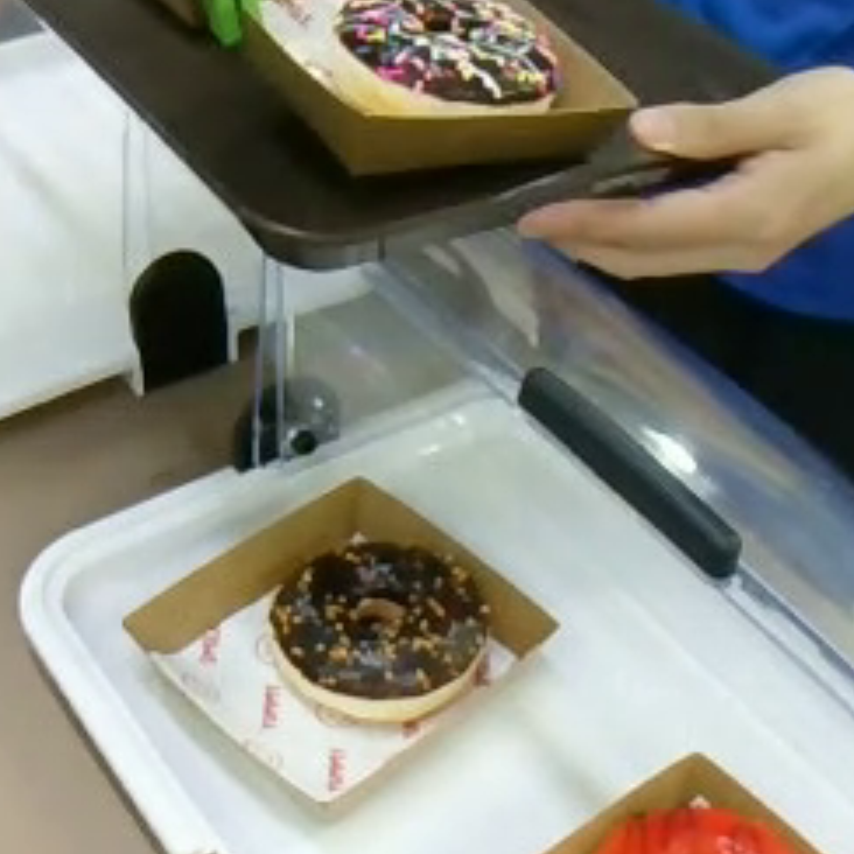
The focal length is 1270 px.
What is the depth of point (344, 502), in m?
0.587
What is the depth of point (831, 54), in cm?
69.3
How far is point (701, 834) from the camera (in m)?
0.474
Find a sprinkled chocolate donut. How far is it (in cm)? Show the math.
Location: (379, 621)
Opposite edges: (274, 631), (488, 631)
Size in the image = 488 - 274 = 214 px
Physical size: about 9.2 cm
Distance from the camera = focal length * physical size / size in the image = 1270 * 9.2 / 214 = 54.6 cm
